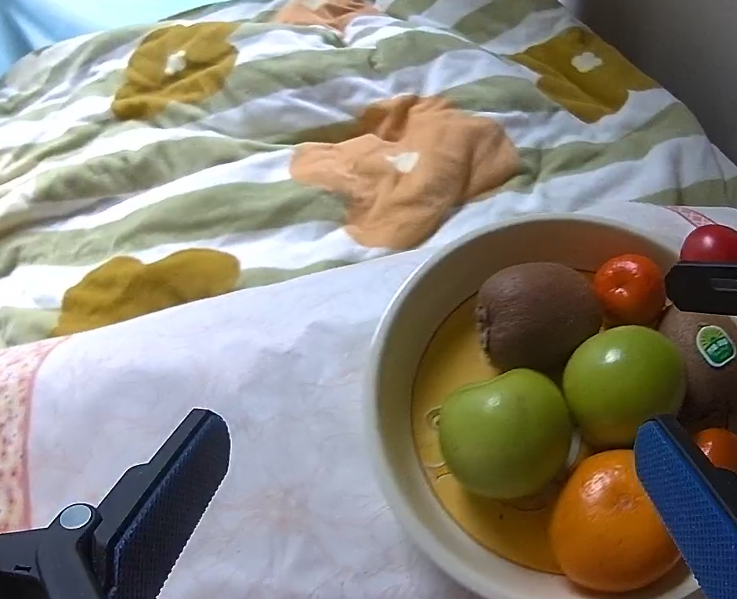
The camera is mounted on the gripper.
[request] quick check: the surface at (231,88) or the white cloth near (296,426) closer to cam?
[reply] the white cloth near (296,426)
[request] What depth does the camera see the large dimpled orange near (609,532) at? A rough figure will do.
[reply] 14 cm
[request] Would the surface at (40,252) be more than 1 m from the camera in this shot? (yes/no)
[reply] no
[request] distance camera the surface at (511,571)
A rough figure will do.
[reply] 16 cm
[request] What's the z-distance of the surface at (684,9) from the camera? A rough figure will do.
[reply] 67 cm
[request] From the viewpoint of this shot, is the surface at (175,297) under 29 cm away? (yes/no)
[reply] no
